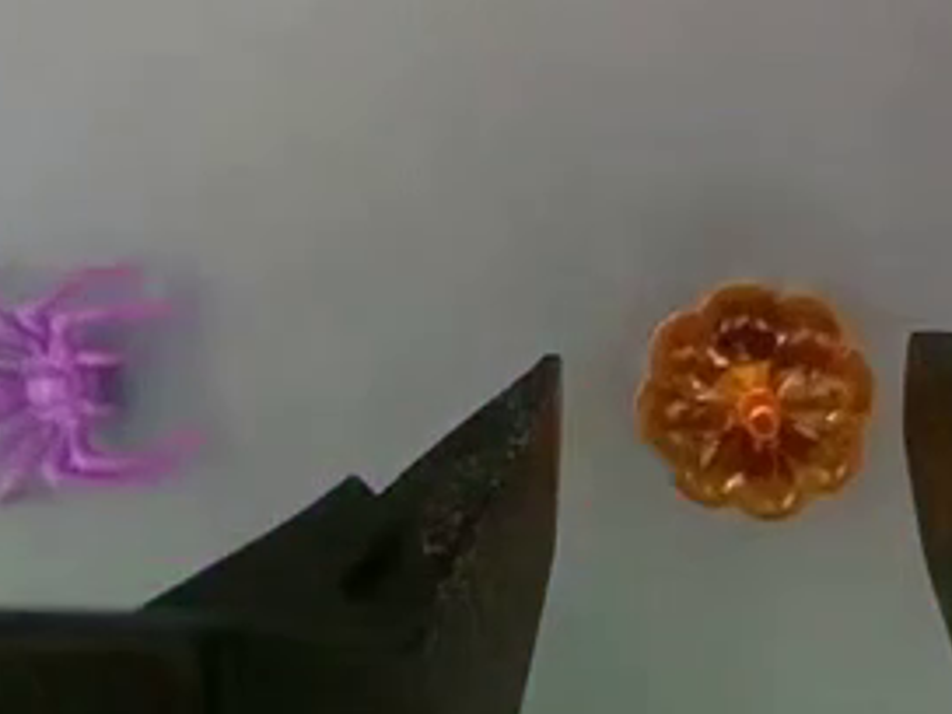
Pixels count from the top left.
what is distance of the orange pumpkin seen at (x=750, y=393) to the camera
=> 11.4 cm.
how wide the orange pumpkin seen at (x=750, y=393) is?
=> 2.3 cm.
